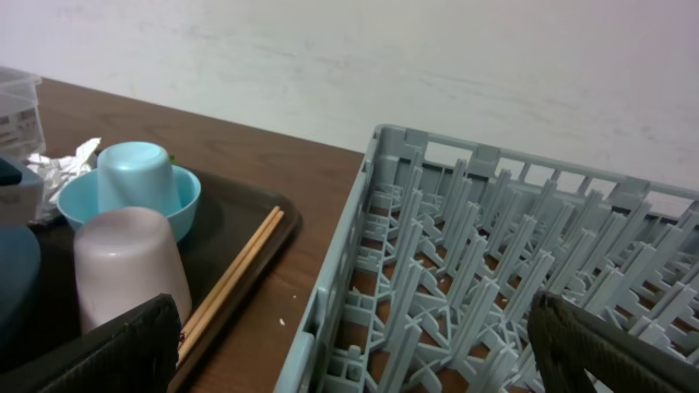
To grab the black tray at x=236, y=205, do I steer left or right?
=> My answer: left.
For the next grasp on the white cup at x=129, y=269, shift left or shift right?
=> Left, judging by the image.
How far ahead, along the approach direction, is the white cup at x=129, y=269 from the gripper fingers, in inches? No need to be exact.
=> 4in forward.
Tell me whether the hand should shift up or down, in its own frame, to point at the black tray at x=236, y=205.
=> The gripper should go down.
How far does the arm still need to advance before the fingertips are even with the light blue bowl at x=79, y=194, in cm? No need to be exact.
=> 22cm or so.
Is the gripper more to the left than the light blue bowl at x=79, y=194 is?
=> nope
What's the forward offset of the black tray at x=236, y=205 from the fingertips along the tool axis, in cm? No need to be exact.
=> That'd be 30cm.
